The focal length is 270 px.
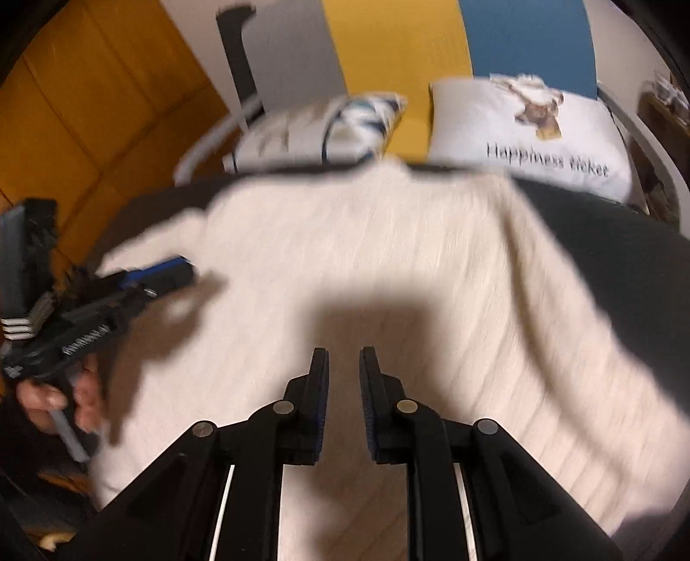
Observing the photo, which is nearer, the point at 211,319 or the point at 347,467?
the point at 347,467

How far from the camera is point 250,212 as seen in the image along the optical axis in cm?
22.5

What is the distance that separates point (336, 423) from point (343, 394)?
0.053ft

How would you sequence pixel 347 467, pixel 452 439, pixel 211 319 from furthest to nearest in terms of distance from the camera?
1. pixel 211 319
2. pixel 347 467
3. pixel 452 439

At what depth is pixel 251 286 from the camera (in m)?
0.185

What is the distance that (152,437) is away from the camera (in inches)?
5.89

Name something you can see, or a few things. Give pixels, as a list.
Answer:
- dark table [612,241]

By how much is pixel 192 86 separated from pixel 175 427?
48.13 inches

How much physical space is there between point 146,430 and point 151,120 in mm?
1488

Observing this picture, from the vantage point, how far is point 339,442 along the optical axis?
0.118m

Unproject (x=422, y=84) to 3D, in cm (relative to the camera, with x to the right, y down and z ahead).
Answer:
(18.1, -44.7, 43.4)

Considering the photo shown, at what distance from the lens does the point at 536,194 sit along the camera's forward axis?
151 millimetres

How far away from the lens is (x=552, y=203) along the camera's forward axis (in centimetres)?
14.3

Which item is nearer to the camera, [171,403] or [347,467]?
[347,467]

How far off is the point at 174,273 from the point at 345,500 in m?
0.185

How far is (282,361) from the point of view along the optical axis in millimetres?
149

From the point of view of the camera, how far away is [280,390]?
0.140 m

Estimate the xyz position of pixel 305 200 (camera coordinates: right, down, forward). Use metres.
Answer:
(-0.028, -0.072, 0.209)
